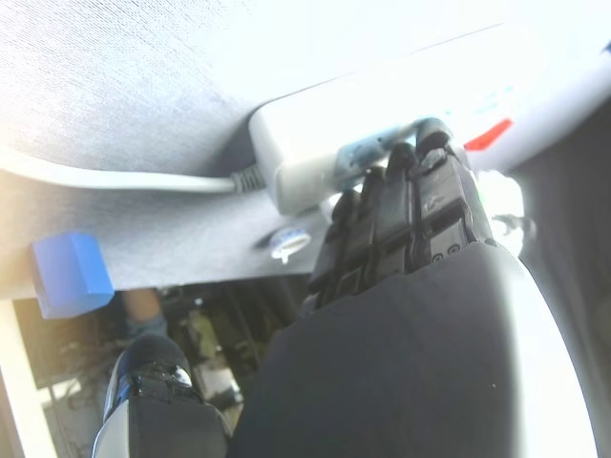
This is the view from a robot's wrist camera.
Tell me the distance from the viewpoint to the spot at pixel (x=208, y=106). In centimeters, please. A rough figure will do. 12 centimeters
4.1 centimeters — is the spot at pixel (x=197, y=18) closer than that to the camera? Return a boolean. False
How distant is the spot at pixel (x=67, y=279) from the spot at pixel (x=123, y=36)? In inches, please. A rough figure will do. 4 inches
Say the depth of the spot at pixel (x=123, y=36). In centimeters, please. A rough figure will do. 8 centimeters
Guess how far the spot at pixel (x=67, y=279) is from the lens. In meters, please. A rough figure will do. 0.14 meters
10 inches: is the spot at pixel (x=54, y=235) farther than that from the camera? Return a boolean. False
